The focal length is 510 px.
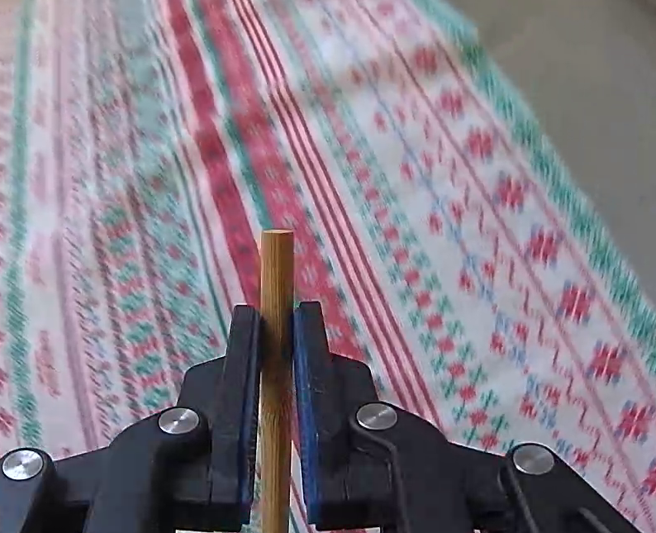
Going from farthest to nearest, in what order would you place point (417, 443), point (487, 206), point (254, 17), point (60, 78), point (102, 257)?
point (60, 78) → point (254, 17) → point (102, 257) → point (487, 206) → point (417, 443)

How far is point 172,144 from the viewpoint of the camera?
0.932ft

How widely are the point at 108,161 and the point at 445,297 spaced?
0.228m

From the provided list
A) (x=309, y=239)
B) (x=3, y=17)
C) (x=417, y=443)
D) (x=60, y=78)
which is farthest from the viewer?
(x=3, y=17)

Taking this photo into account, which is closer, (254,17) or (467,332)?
(467,332)

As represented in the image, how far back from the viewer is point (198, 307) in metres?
0.247

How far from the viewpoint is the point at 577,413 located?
0.186 m

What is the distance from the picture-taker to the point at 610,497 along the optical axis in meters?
0.171

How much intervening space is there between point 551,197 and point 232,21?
0.771 feet

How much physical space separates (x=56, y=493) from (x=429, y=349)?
0.168 m

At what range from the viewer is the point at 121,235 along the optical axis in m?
0.275

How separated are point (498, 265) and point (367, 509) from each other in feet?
0.520

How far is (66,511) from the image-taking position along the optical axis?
0.223ft

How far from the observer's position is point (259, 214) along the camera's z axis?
0.254m

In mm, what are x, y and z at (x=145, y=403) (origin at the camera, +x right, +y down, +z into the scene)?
(-90, 72, 241)

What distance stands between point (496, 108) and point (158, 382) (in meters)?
0.218

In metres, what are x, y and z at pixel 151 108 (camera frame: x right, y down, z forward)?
(-0.116, -0.103, 0.308)

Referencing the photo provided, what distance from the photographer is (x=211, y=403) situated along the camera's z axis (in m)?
0.094

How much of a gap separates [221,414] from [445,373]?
13.7cm

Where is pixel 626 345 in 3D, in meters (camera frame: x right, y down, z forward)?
(0.126, 0.037, 0.187)

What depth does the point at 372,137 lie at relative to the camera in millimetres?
248

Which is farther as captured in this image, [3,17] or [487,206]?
[3,17]

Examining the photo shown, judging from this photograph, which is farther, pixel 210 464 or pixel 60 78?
pixel 60 78
